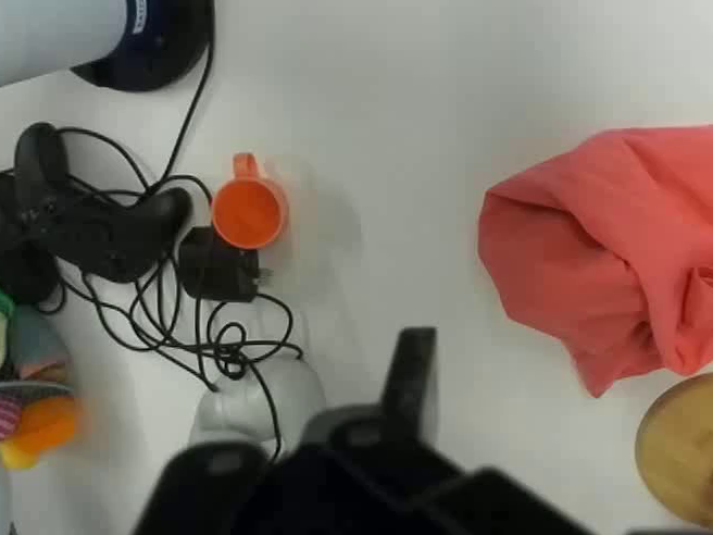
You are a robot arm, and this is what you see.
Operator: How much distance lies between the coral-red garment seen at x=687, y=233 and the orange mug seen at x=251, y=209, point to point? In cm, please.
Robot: 35.7 centimeters
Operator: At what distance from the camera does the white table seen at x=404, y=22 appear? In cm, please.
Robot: 60.9 centimeters
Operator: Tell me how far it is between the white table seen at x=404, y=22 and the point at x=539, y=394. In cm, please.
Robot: 34.6 centimeters
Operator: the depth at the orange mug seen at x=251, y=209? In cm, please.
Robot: 68.9 centimeters
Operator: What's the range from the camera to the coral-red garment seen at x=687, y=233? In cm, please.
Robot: 50.2 centimeters
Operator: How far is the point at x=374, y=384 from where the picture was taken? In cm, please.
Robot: 77.2 centimeters
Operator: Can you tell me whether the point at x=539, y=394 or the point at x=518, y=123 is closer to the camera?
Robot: the point at x=518, y=123
